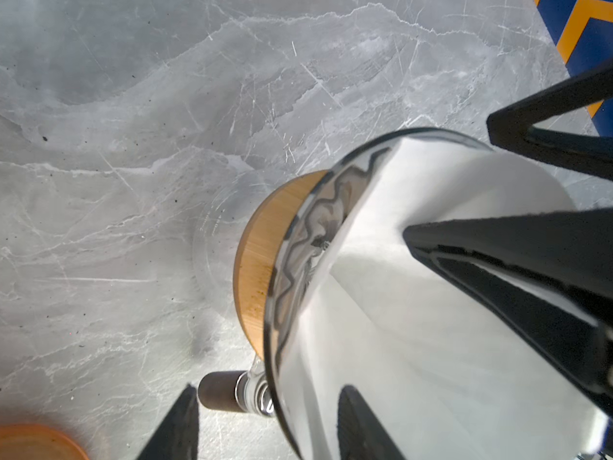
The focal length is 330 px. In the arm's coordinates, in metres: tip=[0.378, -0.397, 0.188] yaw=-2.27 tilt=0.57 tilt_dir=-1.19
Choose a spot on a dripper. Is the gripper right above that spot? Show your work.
Dripper: pixel (273, 306)
Going straight down, the gripper lands at: (203, 295)
Gap right in the image ~ 0.000 m
Gap up in the image ~ 0.028 m (measured in the arm's xy plane; from this camera angle, the point appears below the landing spot)
Image right, in the arm's axes = (cos(yaw), sin(yaw)) = (cos(-2.27), sin(-2.27)) = (-0.644, -0.765)
Image up, in the arm's axes = (-sin(yaw), cos(yaw)) = (0.765, -0.644)
Move = gap right * image right + gap up * image up = 0.000 * (-0.644, -0.765) + 0.028 * (0.765, -0.644) = (0.021, -0.018) m
Target = tip + move = (0.378, -0.397) + (0.021, -0.018) = (0.399, -0.415) m
Distance to move = sqrt(0.021**2 + (-0.018)**2) = 0.028 m
Lined up (within 0.02 m)? 0.028 >= 0.02, so no
